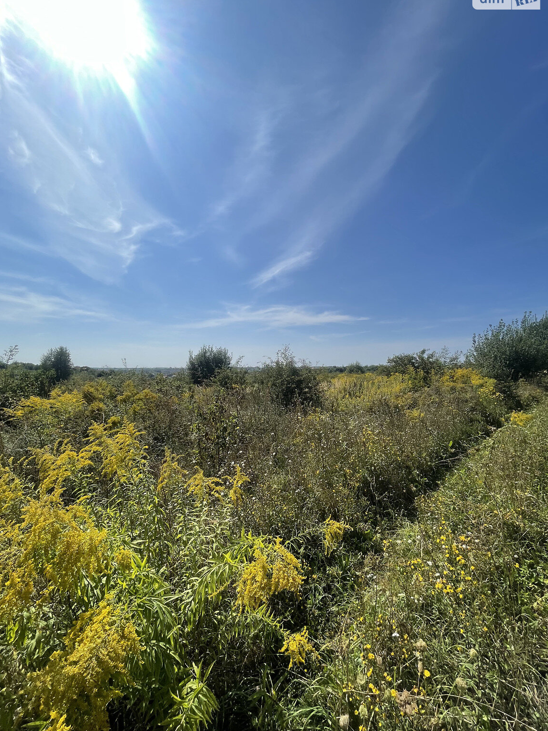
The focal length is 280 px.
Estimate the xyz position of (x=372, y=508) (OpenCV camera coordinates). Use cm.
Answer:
(140, 205, 388)

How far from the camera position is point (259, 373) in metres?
11.1

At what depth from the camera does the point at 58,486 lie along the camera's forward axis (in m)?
2.22

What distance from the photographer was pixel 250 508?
3096 millimetres

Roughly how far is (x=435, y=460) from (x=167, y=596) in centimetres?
515

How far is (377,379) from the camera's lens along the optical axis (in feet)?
41.6

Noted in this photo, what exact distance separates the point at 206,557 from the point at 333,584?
1.35 metres

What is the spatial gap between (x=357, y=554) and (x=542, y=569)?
162 centimetres

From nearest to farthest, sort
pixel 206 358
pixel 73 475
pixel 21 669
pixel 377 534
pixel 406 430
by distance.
pixel 21 669 → pixel 73 475 → pixel 377 534 → pixel 406 430 → pixel 206 358

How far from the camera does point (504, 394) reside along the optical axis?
1101 cm

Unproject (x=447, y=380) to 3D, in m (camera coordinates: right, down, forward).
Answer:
(7.51, 0.73, 11.93)

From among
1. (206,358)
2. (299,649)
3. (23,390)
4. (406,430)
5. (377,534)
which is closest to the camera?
(299,649)

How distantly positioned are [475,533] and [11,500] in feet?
13.1

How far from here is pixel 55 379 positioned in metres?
11.9

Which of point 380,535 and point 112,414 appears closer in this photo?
point 380,535

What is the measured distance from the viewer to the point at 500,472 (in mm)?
3705

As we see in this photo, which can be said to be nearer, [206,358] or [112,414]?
[112,414]

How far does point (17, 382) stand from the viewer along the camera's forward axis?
8.54m

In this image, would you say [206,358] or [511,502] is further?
[206,358]

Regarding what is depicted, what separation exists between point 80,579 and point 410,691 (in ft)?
6.53

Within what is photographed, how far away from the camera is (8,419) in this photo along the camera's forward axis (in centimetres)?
600

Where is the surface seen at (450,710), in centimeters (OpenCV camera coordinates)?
(92, 181, 142)

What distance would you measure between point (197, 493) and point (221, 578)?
73cm
